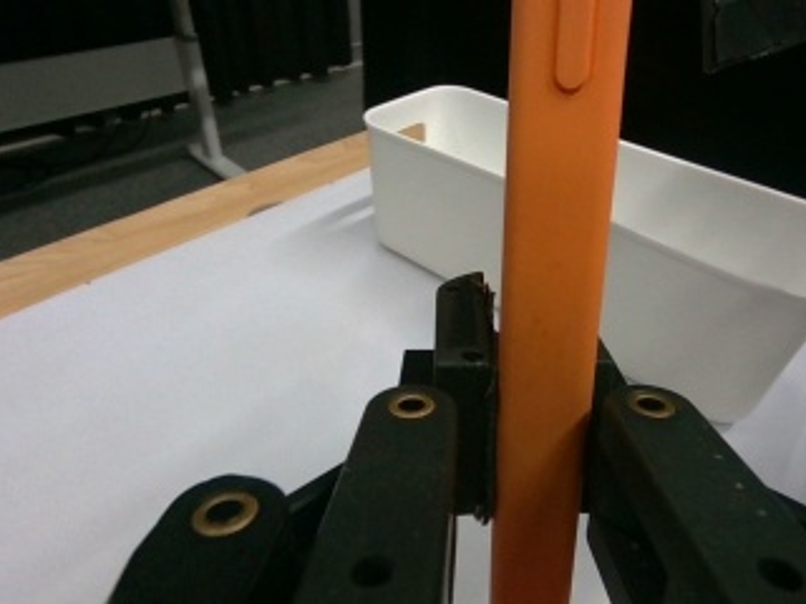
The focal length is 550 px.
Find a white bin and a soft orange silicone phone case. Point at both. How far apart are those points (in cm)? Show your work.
White bin: pixel (701, 330), depth ≈ 26.1 cm
Soft orange silicone phone case: pixel (567, 31), depth ≈ 6.3 cm
Offset in the image plane ≈ 11.6 cm
Depth offset = 26.1 - 6.3 = 19.8 cm
Straight-line distance = sqrt(offset in the image plane^2 + depth offset^2) = sqrt(11.6^2 + 19.8^2) = 22.9 cm
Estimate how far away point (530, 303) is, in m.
0.073
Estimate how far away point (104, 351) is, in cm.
30.5
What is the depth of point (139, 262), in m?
0.370
